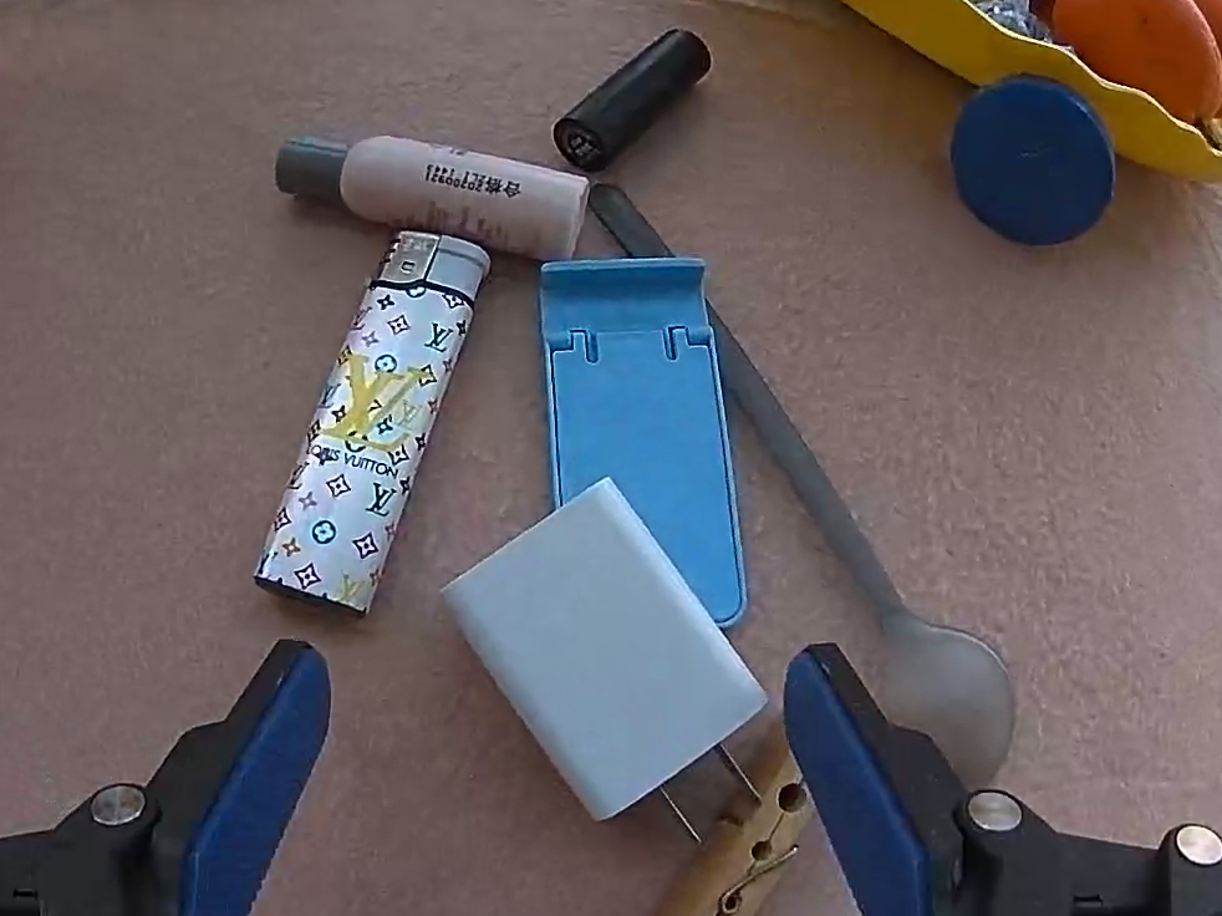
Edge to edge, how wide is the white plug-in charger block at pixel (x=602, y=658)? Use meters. 0.034 meters
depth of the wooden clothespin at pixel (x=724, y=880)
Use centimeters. 11.8 centimeters
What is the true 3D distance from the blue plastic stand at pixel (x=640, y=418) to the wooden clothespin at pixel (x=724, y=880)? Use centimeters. 9.0 centimeters
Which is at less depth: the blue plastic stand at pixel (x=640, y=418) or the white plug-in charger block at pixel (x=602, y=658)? The white plug-in charger block
